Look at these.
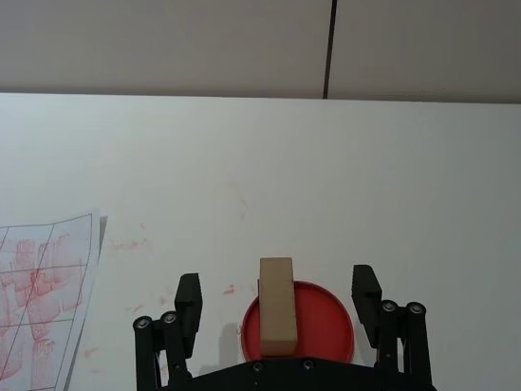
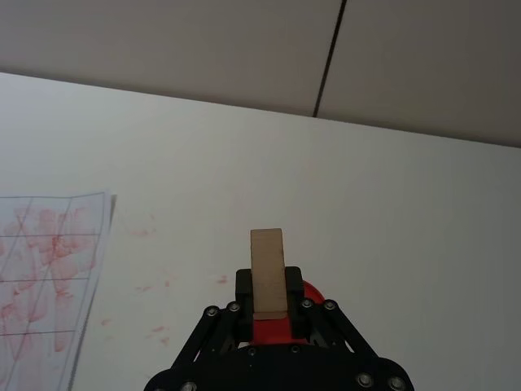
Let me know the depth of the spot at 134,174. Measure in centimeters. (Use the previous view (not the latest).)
30.9 cm
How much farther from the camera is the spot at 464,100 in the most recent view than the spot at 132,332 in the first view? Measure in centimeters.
9.3 cm
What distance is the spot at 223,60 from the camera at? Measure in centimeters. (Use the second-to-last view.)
34.8 cm
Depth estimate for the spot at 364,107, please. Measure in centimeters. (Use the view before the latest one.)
33.8 cm
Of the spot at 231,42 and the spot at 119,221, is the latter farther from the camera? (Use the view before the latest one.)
No
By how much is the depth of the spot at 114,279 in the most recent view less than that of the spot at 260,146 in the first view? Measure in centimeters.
7.5 cm
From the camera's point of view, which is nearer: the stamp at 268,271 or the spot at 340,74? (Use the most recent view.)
The stamp at 268,271
